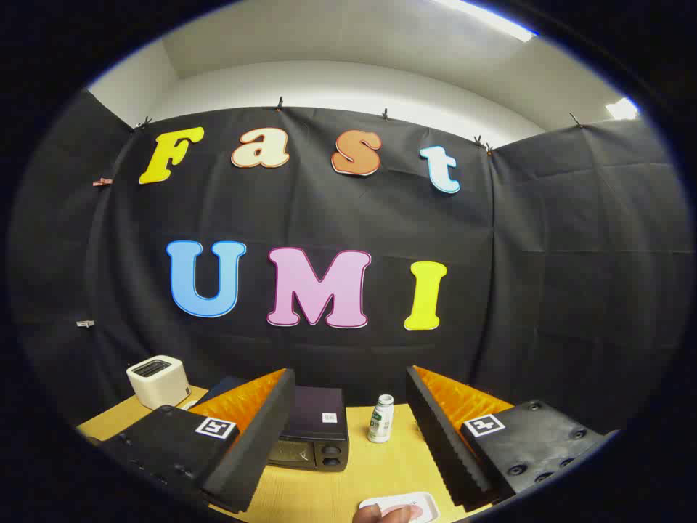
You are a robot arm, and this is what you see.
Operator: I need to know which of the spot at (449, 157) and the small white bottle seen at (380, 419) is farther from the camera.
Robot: That would be the spot at (449, 157).
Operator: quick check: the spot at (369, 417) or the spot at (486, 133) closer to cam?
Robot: The spot at (369, 417), it seems.
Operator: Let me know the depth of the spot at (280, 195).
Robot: I'd say 81.7 centimeters.
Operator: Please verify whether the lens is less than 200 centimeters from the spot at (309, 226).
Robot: Yes.
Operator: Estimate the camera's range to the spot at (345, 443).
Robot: 31.0 centimeters.
